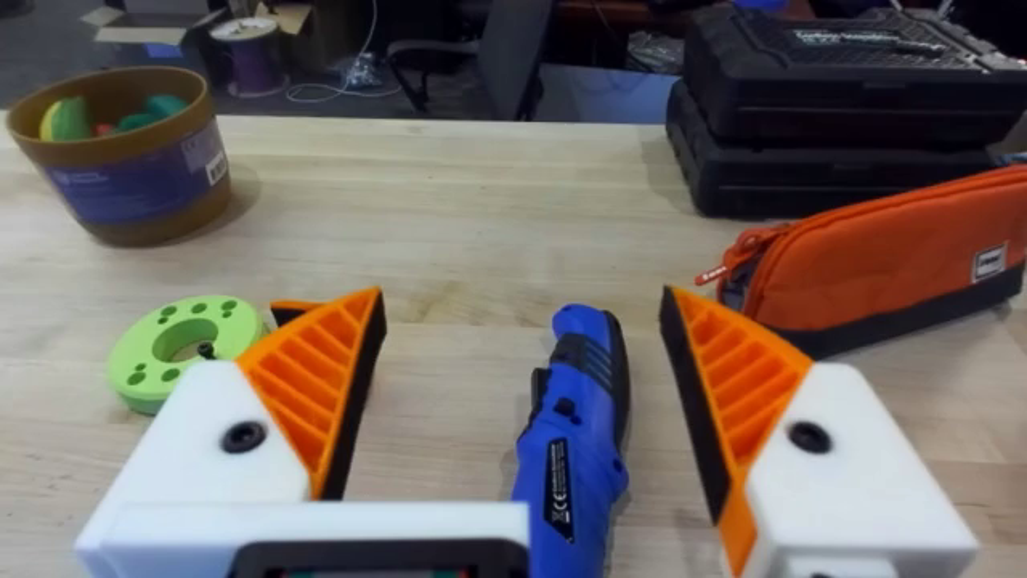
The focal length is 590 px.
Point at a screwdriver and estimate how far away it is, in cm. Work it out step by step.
Location: (573, 424)
Opposite edges: (521, 436), (621, 448)
Size in the image = sqrt((621 - 521)**2 + (448 - 436)**2) = 101 px
True size ~ 5.0 cm
Distance from the camera = focal length * true size / size in the image = 590 * 5.0 / 101 = 29.2 cm
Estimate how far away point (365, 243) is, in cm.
47.3
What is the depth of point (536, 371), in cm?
33.2
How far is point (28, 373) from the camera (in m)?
0.369
